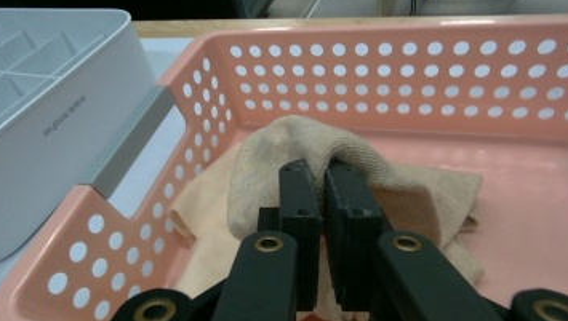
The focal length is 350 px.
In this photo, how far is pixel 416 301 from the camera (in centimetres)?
5.5

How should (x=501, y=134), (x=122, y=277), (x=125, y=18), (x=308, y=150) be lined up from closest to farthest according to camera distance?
1. (x=308, y=150)
2. (x=122, y=277)
3. (x=501, y=134)
4. (x=125, y=18)

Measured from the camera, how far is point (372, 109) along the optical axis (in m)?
0.257

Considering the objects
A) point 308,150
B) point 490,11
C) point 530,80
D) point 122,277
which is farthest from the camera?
point 490,11

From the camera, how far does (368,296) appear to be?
78 millimetres

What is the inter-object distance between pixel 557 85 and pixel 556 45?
0.027 metres

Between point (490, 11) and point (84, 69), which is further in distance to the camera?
point (490, 11)

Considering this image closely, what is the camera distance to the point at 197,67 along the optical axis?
0.793 ft

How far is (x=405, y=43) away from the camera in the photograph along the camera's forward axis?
0.721ft

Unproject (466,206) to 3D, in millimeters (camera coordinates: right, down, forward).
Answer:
(100, 25, 188)

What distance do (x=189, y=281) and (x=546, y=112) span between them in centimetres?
24.6

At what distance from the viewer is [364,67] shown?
238 mm

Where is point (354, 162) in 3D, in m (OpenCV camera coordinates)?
(0.024, 0.001, 0.117)

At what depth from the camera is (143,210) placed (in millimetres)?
195

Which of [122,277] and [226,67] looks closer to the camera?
[122,277]

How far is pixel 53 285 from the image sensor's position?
0.151 meters

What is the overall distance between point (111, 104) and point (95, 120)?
0.021 metres

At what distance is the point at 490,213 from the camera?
0.674ft

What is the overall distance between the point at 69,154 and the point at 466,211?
0.929ft

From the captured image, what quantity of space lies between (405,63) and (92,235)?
0.680ft

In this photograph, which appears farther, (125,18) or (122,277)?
(125,18)

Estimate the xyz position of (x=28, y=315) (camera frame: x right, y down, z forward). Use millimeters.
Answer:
(-97, 59, 131)

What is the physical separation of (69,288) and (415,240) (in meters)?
0.152
